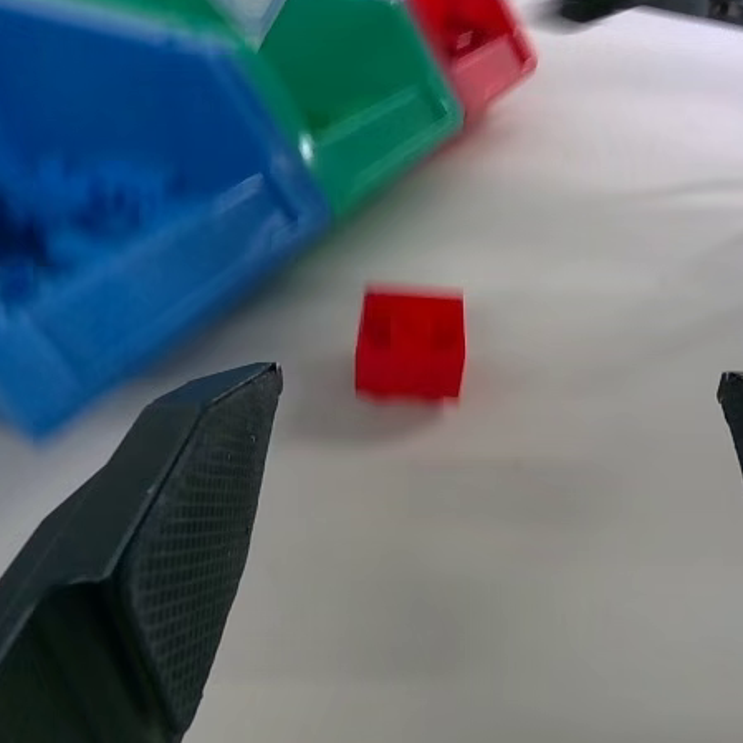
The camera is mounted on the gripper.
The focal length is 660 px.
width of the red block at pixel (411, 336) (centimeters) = 3.0
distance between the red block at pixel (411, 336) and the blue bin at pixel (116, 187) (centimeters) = 12.1
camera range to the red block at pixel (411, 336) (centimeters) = 18.9
